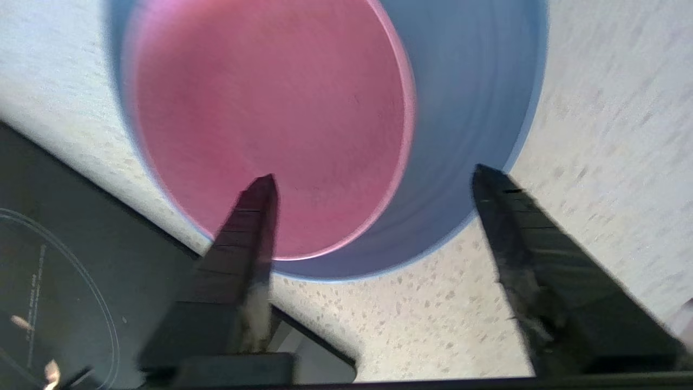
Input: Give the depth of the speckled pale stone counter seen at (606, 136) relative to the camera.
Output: 0.142 metres.
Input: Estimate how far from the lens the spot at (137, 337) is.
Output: 0.288 metres.
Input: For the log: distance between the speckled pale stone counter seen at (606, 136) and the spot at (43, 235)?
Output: 0.380 metres.
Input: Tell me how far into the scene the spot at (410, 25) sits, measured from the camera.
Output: 0.151 metres.
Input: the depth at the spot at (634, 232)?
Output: 0.148 metres.
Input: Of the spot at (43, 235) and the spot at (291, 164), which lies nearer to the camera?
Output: The spot at (291, 164).
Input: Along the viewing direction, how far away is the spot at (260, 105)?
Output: 0.187 metres.
